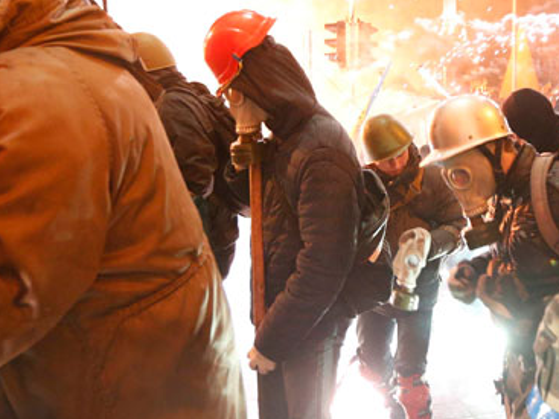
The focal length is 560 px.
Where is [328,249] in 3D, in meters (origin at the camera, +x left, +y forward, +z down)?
(-0.26, 2.89, 0.20)

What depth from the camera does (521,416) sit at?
7.21 feet

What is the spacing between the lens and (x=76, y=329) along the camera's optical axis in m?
1.57

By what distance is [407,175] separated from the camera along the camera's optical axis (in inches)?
183

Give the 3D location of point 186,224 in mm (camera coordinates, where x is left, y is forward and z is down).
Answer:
(253, 1722, 38)

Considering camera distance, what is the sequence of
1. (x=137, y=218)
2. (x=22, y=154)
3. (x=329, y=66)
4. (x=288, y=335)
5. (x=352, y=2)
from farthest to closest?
(x=329, y=66) → (x=352, y=2) → (x=288, y=335) → (x=137, y=218) → (x=22, y=154)

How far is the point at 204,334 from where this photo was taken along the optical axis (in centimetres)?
173

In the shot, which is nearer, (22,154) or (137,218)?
(22,154)

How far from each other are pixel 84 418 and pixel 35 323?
36 cm

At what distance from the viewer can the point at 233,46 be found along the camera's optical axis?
3.04 m

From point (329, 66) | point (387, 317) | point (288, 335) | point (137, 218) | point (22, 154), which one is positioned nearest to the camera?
point (22, 154)

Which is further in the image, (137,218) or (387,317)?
(387,317)

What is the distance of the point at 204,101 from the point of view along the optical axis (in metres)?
3.92

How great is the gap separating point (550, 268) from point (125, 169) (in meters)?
2.22

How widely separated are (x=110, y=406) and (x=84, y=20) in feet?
3.42

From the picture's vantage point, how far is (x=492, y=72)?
43158 millimetres

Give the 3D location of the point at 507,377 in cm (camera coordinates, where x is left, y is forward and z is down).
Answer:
(-130, 307, 96)

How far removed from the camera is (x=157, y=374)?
5.39 feet

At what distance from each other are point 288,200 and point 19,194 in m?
1.89

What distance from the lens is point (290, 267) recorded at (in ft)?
10.5

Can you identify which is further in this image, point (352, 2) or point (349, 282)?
point (352, 2)

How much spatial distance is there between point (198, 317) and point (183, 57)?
2504cm

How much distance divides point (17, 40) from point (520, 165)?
2421 mm
